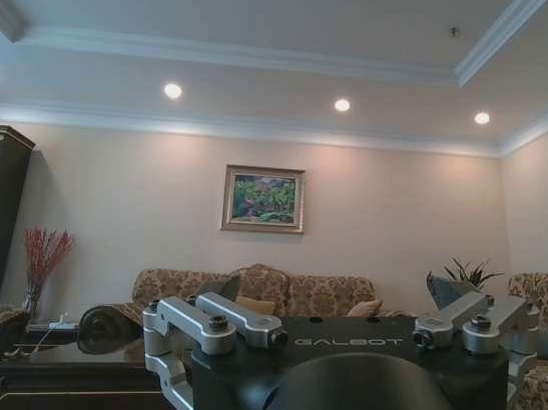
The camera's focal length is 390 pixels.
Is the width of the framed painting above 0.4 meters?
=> Yes.
